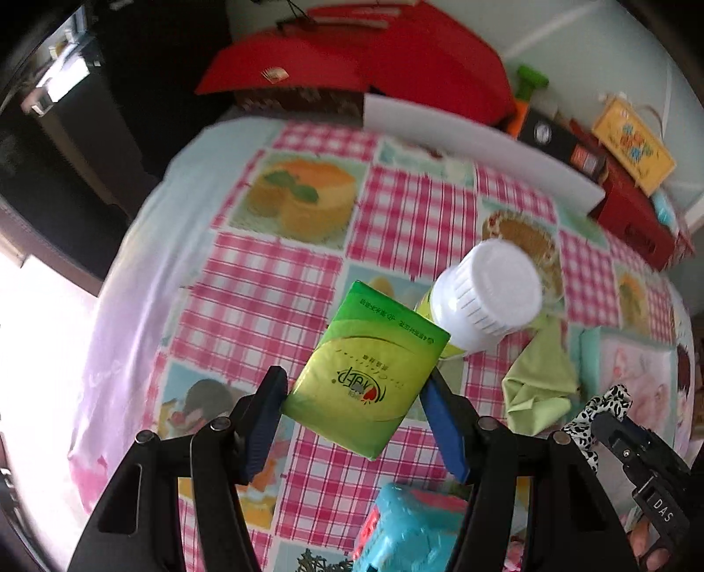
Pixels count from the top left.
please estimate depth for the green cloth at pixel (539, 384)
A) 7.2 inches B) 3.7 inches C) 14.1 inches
A
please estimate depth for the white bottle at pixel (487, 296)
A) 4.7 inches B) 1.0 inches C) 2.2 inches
A
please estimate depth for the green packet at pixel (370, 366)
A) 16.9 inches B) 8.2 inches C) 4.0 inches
C
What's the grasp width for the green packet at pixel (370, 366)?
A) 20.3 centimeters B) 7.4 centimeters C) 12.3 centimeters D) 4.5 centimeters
D
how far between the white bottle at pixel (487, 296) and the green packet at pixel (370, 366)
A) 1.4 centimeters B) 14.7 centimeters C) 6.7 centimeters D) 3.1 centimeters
C
